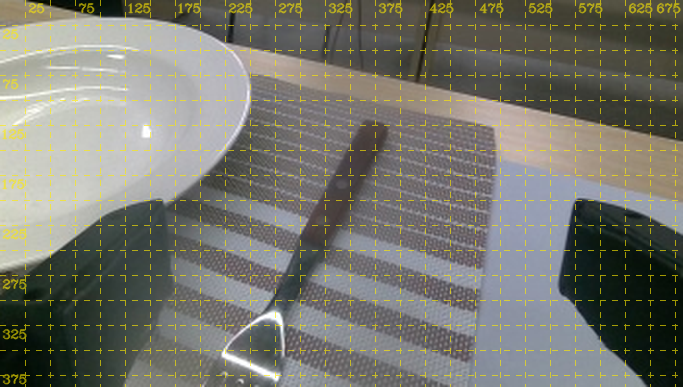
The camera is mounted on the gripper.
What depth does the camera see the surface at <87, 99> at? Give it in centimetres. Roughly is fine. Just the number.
26
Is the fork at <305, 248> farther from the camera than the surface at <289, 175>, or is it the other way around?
surface at <289, 175>
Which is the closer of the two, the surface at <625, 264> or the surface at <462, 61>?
surface at <625, 264>
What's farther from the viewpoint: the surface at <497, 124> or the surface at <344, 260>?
surface at <497, 124>
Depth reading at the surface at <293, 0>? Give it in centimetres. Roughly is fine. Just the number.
131
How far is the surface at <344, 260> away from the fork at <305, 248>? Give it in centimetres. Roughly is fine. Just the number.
2
